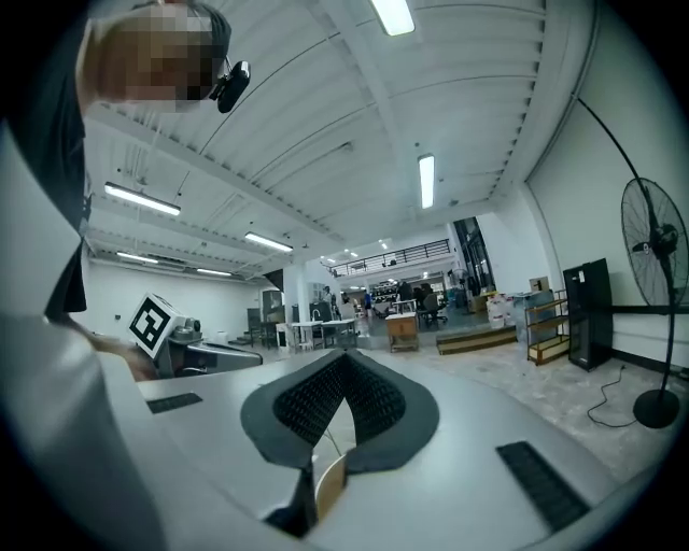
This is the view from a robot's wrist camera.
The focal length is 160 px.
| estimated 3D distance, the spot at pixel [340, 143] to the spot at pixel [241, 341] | 21.6 feet |
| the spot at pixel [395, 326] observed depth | 10.8 feet |
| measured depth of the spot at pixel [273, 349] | 14.8 feet |
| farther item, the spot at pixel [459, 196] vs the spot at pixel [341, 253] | The spot at pixel [341, 253] |
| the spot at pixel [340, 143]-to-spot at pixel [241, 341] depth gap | 11.5 feet |
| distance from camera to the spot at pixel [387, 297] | 17.0 feet |
